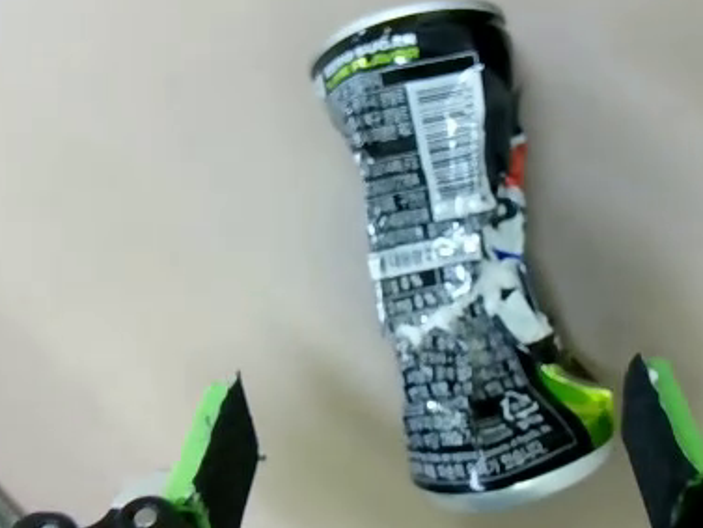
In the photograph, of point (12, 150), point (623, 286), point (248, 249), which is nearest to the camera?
point (623, 286)

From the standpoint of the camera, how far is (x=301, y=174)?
19.9cm

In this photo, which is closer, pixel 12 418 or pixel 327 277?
pixel 327 277

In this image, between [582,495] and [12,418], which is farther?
[12,418]

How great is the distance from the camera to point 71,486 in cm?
21.8

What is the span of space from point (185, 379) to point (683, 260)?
5.97 inches

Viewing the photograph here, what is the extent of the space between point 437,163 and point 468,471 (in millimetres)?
66

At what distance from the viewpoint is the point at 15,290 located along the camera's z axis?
0.730 feet

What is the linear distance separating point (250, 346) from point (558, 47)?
0.125 meters

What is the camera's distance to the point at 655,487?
112 millimetres

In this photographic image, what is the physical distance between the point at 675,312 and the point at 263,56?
14.3 cm

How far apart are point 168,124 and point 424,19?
3.96 inches

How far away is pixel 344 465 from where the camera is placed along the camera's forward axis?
0.196 meters

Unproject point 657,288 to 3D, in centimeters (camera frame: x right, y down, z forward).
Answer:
(8.4, 0.8, 17.6)

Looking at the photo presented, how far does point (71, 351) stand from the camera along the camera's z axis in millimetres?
217

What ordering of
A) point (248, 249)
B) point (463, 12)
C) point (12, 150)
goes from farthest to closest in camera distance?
1. point (12, 150)
2. point (248, 249)
3. point (463, 12)

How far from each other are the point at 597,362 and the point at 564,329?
14 mm

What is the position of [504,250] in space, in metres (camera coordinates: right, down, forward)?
(0.034, -0.003, 0.149)

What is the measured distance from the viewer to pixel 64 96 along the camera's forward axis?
0.716 feet

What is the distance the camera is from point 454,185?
0.144 m

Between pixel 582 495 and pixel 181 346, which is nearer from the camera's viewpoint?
pixel 582 495

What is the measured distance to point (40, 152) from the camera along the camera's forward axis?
0.220 m

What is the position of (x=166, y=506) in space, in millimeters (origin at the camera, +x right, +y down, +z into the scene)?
(-29, 38, 101)
